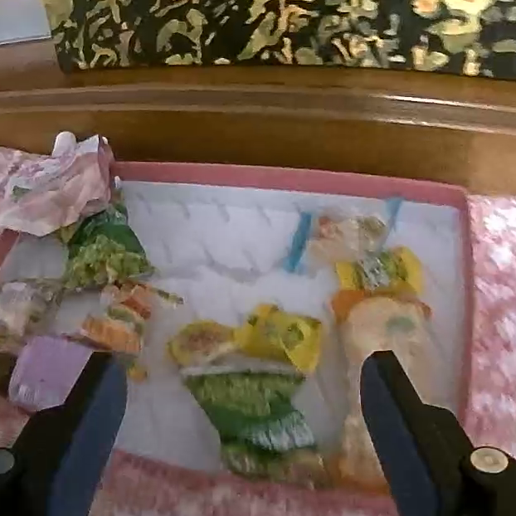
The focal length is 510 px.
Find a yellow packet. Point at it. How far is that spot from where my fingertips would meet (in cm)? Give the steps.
Where the fingertips would meet: pixel (250, 370), depth ≈ 12.9 cm
Yellow packet: pixel (275, 333), depth ≈ 24.9 cm
Forward = object depth - fingertip depth = 24.9 - 12.9 = 12.0 cm
Right of the fingertips ≈ 1.3 cm
Down from the fingertips ≈ 1.5 cm
Straight-line distance = sqrt(forward^2 + right^2 + down^2) = sqrt(12.0^2 + 1.3^2 + 1.5^2) = 12.2 cm
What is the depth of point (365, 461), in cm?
20.1
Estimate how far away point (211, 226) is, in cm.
31.5
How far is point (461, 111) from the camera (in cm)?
26.6
